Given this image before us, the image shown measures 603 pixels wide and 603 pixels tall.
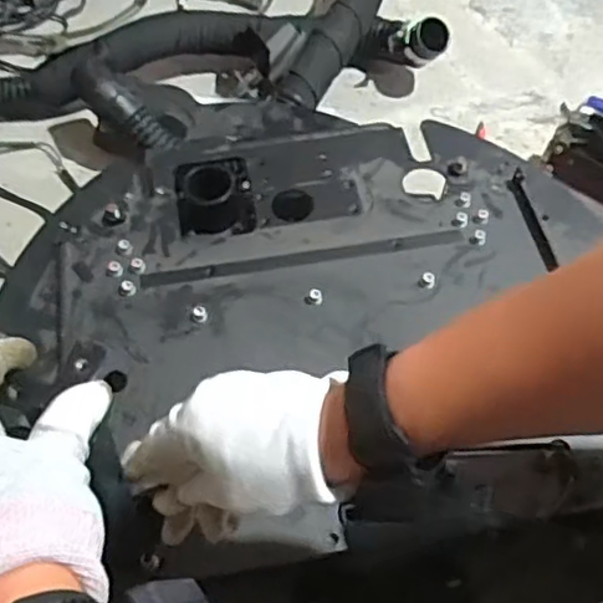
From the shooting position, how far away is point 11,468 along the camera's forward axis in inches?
9.69

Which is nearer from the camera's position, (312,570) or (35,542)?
(35,542)

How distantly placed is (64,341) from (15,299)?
7.0cm

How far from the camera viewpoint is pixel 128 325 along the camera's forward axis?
63.7cm

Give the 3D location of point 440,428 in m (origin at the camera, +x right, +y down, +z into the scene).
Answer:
(0.061, 0.056, 0.333)

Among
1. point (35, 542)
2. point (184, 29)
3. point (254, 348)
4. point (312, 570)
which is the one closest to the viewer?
point (35, 542)

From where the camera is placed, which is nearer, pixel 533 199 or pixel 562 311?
pixel 562 311

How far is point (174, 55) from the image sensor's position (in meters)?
0.909

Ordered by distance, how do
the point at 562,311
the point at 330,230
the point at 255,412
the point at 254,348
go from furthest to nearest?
the point at 330,230 → the point at 254,348 → the point at 255,412 → the point at 562,311

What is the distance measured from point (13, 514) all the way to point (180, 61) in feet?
2.644

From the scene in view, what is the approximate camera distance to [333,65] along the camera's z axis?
0.857 metres

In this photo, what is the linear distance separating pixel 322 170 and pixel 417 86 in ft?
0.955

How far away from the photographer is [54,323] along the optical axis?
0.626 m

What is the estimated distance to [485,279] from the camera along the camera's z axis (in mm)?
662

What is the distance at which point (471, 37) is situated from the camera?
100.8cm

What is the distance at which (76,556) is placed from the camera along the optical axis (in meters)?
0.236

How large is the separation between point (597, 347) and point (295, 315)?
0.373 meters

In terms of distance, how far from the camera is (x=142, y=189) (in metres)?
0.719

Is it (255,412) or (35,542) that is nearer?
(35,542)

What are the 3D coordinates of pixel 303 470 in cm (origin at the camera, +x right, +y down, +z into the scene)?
(0.1, 8.2, 36.6)

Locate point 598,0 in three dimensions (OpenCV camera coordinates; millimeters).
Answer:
(415, -421, 1069)

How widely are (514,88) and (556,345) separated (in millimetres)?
748

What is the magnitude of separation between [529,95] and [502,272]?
15.56 inches
